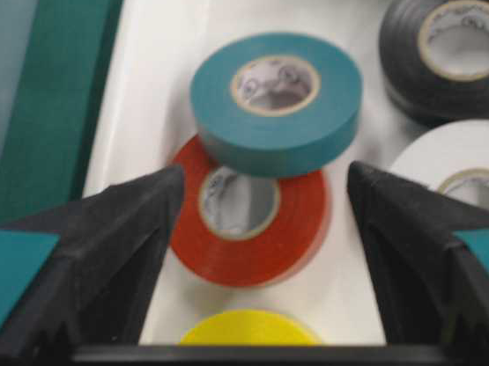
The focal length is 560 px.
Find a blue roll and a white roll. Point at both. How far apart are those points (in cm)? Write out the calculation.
Blue roll: at (275, 97), depth ≈ 23.1 cm
White roll: at (475, 161), depth ≈ 21.2 cm
Offset across the image ≈ 7.9 cm
Depth offset = 23.1 − 21.2 = 1.9 cm
Distance = √(offset across the image² + depth offset²) = √(7.9² + 1.9²) = 8.1 cm
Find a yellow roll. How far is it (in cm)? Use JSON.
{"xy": [236, 326], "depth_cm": 22.2}
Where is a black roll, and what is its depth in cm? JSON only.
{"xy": [433, 98], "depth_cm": 22.2}
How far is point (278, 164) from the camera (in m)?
0.212
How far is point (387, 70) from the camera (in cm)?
23.2
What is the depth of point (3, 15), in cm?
30.4
